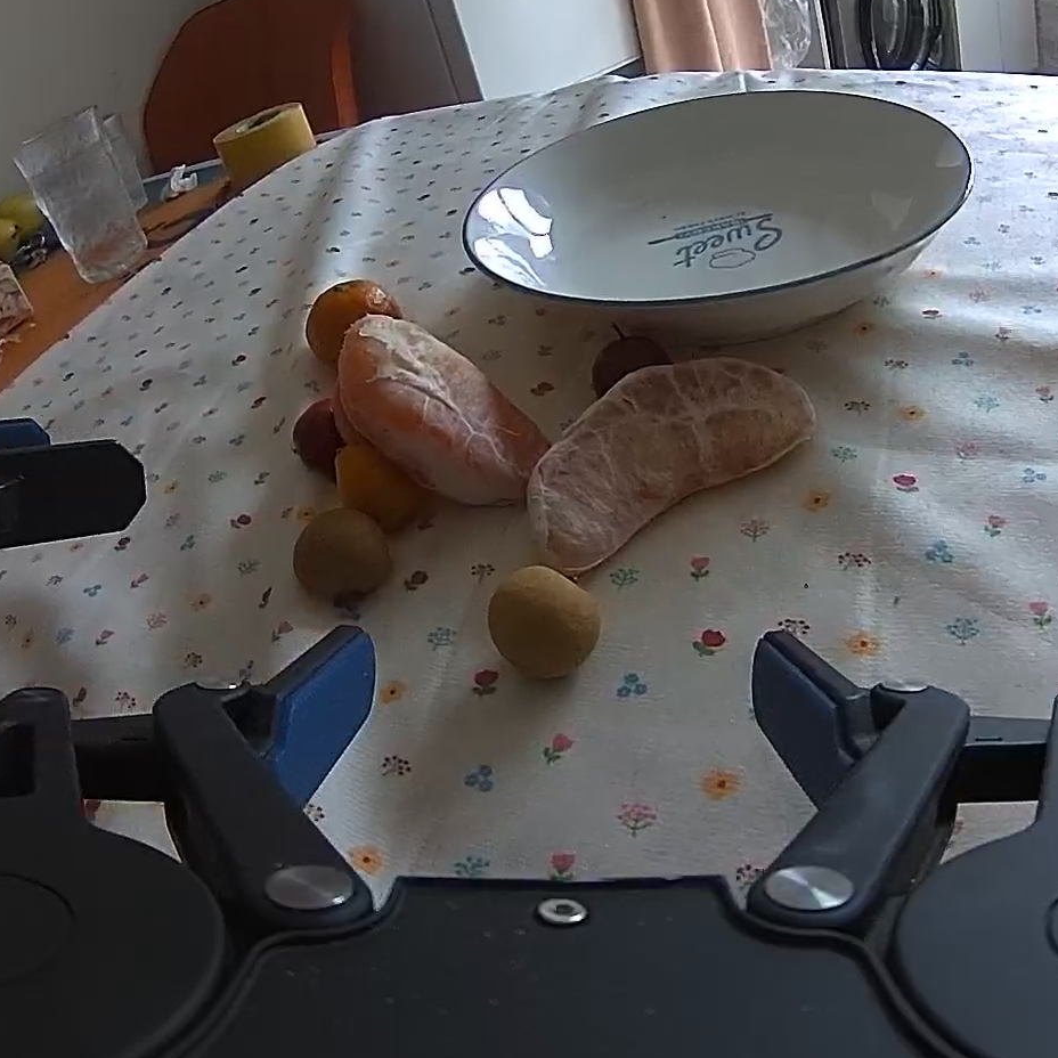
What depth does the camera see the yellow tape roll at? Reply in plain English.
The picture puts the yellow tape roll at a depth of 24.7 inches.
Do you know how wide the yellowish round fruit @ x=538, y=619 is? Reply in plain English.
Measured across, the yellowish round fruit @ x=538, y=619 comes to 1.0 inches.
Give the depth of the yellowish round fruit @ x=538, y=619 relative to the camera. Reply in plain English.
From the viewpoint of this photo, the yellowish round fruit @ x=538, y=619 is 7.6 inches away.
